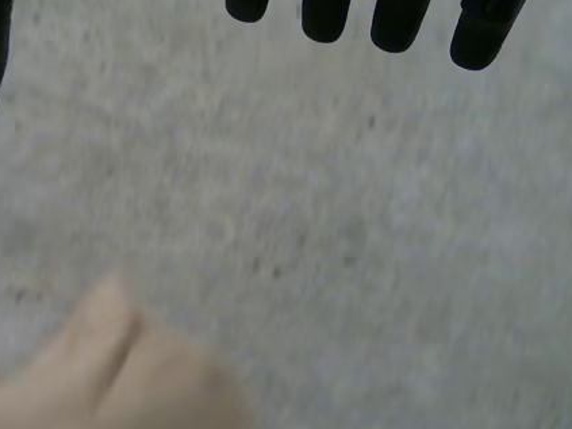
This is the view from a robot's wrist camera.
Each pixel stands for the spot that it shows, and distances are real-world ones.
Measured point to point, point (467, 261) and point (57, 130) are 434 mm apart.
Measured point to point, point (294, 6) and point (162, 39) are 137 mm apart.
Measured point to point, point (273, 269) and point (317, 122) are 155 mm apart.
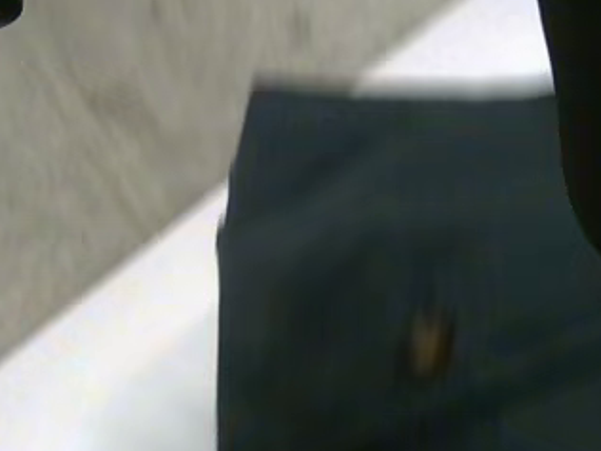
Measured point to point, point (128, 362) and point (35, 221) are 167 mm apart.
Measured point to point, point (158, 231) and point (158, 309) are 135 mm apart.
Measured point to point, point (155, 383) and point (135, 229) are 213 mm apart.
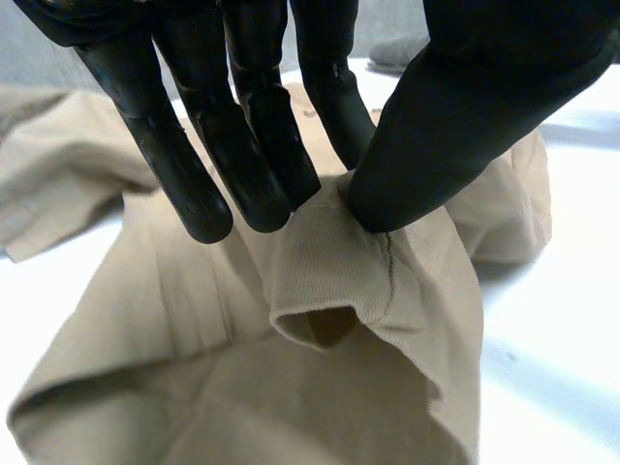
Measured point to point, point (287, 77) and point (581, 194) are 682 mm apart.
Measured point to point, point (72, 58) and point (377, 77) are 533 mm apart.
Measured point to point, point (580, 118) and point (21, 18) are 792 mm apart.
